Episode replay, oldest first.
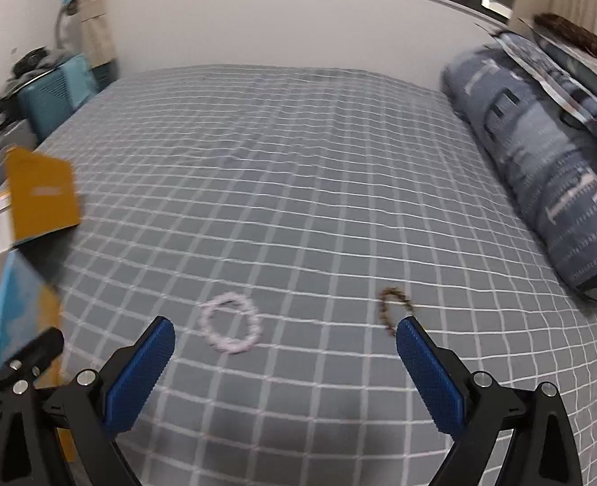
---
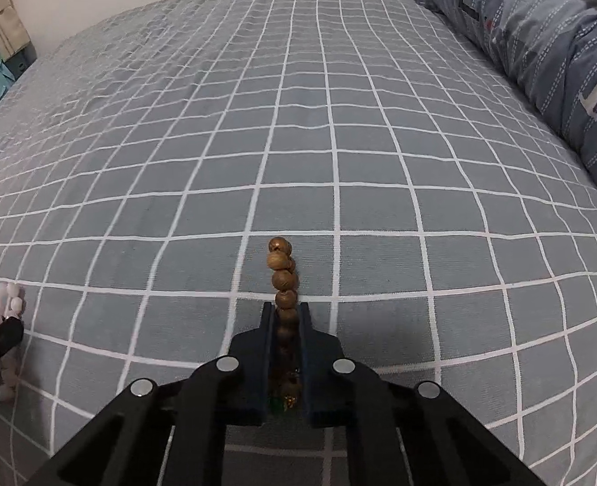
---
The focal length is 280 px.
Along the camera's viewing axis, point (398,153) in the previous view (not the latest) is 59 centimeters out.
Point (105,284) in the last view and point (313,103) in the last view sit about 22 centimeters from each other.
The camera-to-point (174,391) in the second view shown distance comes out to 7 centimeters.
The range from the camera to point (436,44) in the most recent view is 36 centimeters.
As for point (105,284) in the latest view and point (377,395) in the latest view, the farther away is point (105,284) in the latest view.
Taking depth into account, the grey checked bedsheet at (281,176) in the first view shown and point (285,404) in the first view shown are 39 centimeters apart.
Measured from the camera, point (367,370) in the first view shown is 26 centimeters away.
